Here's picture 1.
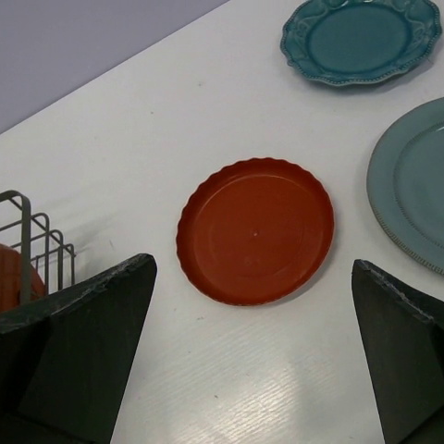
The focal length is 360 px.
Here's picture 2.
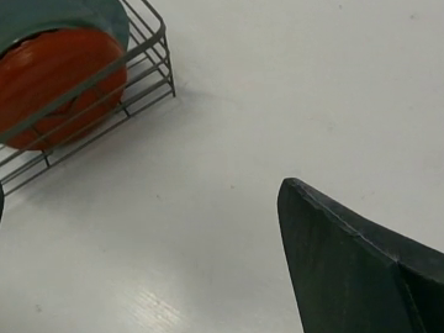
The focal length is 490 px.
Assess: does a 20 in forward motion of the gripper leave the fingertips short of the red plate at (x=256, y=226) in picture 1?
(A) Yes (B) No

B

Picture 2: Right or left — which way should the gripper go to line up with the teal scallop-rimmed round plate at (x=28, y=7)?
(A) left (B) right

A

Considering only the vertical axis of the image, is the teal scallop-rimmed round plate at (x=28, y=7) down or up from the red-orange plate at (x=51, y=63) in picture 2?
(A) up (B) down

A

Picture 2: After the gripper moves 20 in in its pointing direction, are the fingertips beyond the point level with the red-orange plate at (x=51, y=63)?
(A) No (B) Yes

B

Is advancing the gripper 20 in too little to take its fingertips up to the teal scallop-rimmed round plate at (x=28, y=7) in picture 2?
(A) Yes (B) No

B

